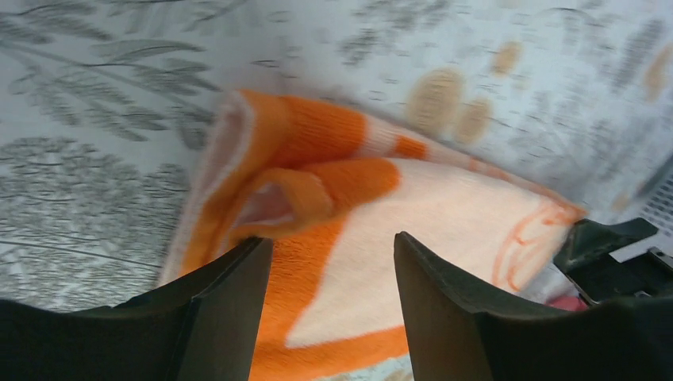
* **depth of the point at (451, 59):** 0.171 metres
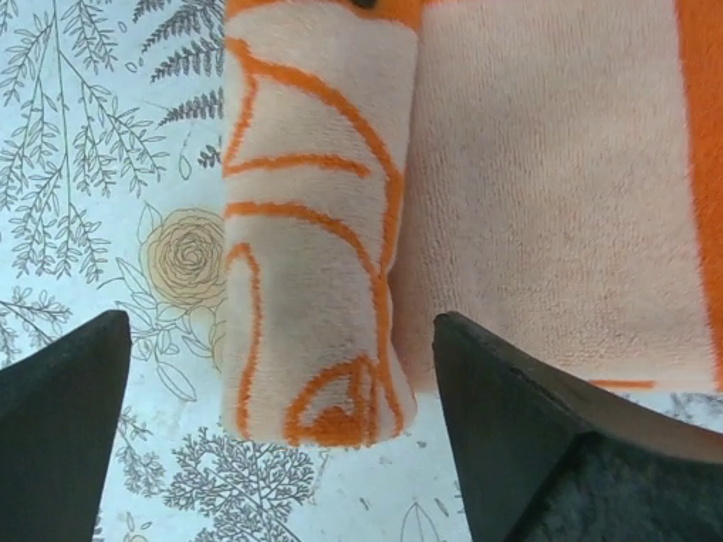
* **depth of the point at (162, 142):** 0.234 metres
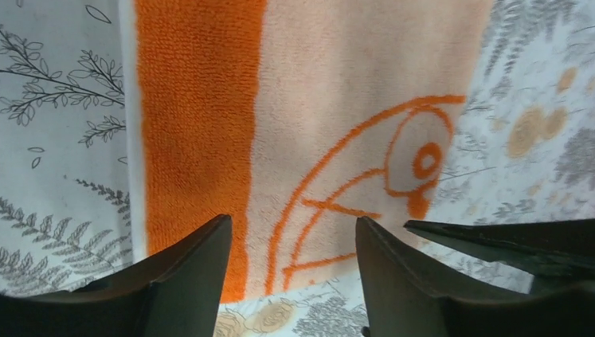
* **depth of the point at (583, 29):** 0.272 metres
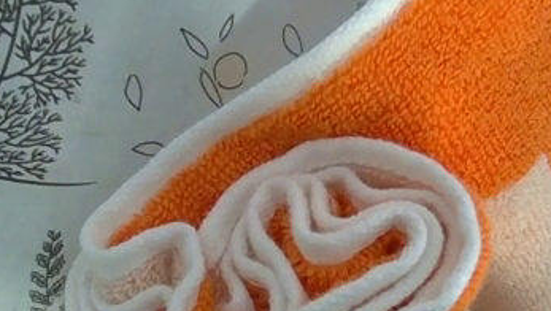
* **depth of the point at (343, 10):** 0.141 metres
